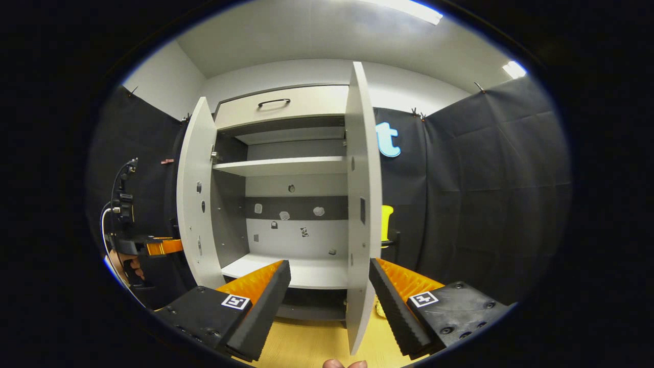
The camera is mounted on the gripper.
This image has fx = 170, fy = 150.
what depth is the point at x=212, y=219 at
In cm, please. 46.9 cm
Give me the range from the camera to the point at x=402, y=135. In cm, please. 101.5 cm
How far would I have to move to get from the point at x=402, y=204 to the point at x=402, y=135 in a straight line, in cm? 54.0 cm
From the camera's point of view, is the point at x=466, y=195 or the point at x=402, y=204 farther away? the point at x=402, y=204
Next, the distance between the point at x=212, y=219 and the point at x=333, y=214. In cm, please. 52.7 cm
